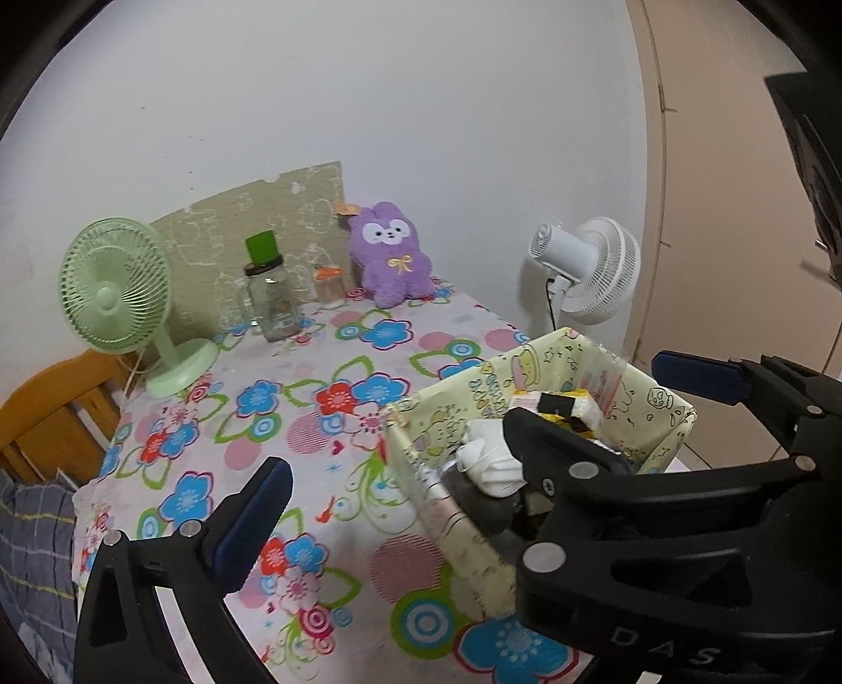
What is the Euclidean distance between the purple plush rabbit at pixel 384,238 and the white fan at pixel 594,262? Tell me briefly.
About 0.496 m, straight-line.

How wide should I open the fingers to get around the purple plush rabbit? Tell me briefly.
Roughly 0.117 m.

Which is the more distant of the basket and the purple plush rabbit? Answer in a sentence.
The purple plush rabbit is the more distant one.

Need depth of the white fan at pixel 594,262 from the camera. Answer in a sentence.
Its depth is about 0.672 m.

